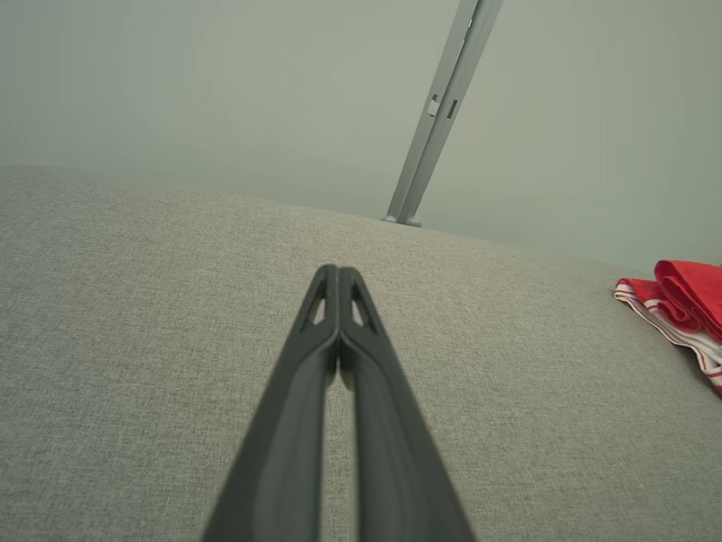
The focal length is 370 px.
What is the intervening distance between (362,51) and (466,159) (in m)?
0.291

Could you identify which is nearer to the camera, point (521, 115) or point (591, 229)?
point (521, 115)

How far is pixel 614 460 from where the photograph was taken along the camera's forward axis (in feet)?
0.837

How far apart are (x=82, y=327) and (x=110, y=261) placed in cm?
6.8

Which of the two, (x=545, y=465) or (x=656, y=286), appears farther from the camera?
(x=656, y=286)

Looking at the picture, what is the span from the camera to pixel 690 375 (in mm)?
363

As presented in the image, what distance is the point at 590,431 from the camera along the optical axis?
0.269 metres

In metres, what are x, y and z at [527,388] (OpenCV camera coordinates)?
(0.122, 0.086, 0.282)

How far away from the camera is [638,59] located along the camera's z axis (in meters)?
0.672

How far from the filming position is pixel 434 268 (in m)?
0.387

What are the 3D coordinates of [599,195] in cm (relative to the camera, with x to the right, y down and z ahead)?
(51.1, -16.3, 82.4)

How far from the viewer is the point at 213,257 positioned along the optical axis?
29.8 cm

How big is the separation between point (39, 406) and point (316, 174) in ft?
1.929

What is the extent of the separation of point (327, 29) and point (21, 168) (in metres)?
0.455

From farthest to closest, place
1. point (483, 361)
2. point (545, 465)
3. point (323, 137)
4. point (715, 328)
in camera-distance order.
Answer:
point (323, 137)
point (715, 328)
point (483, 361)
point (545, 465)

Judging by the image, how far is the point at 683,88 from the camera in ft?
2.333

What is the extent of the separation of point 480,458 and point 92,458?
0.209 meters

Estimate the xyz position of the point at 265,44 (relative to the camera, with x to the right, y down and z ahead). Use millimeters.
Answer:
(-144, -347, 537)

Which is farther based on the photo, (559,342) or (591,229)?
(591,229)

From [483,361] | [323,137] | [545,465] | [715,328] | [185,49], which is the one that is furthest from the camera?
[323,137]

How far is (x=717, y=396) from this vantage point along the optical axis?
1.156 ft

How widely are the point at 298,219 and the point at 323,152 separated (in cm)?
31.4

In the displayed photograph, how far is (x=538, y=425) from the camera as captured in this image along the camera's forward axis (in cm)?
25.9
